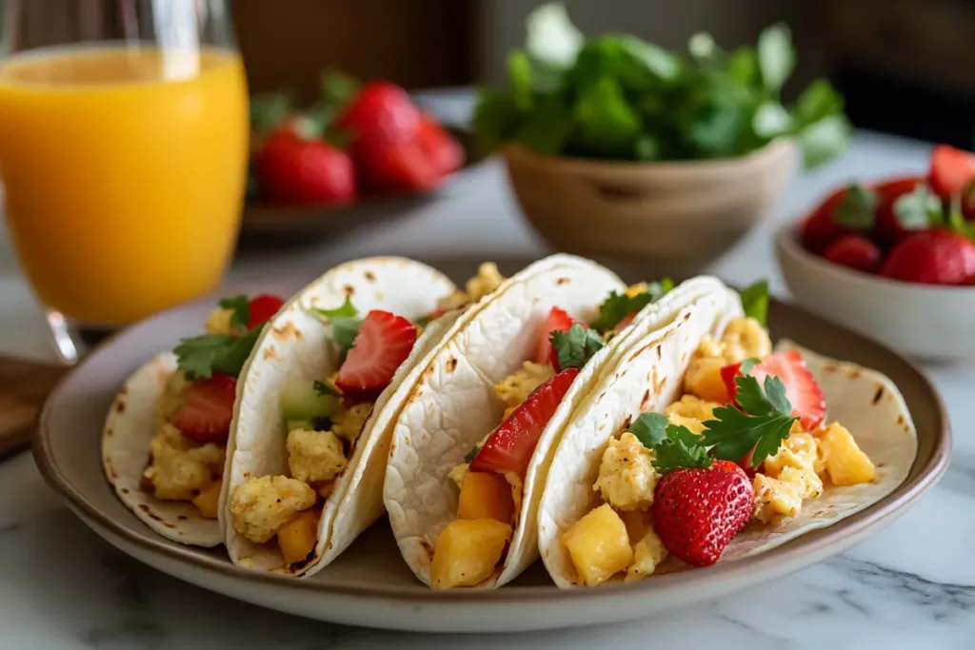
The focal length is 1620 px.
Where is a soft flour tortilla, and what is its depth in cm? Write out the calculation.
Position in the image: (819, 513)
Edges: (550, 478), (909, 419)
Size in the image = √((909 − 550)² + (478 − 419)²) = 364 px
True size ≈ 12.2 cm
Distance = focal length × true size / size in the image = 1620 × 12.2 / 364 = 54.3 cm
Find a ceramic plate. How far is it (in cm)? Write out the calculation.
Position in the image: (375, 554)
Edges: (48, 479), (901, 513)
Size in the image = √((901 − 48)² + (513 − 479)²) = 854 px
True size ≈ 26.7 cm
Distance = focal length × true size / size in the image = 1620 × 26.7 / 854 = 50.6 cm
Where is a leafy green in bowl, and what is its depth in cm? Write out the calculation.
Position in the image: (655, 97)
Edges: (483, 88), (843, 107)
Size in the image = √((843 − 483)² + (107 − 88)²) = 361 px
True size ≈ 17.4 cm
Distance = focal length × true size / size in the image = 1620 × 17.4 / 361 = 78.1 cm
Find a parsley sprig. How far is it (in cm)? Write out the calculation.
Position in the image: (723, 430)
Edges: (646, 447), (790, 410)
Size in the image = √((790 − 646)² + (447 − 410)²) = 149 px
True size ≈ 4.9 cm
Distance = focal length × true size / size in the image = 1620 × 4.9 / 149 = 53.3 cm
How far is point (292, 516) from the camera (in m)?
0.54
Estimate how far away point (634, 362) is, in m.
0.54
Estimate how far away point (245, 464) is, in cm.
55.2
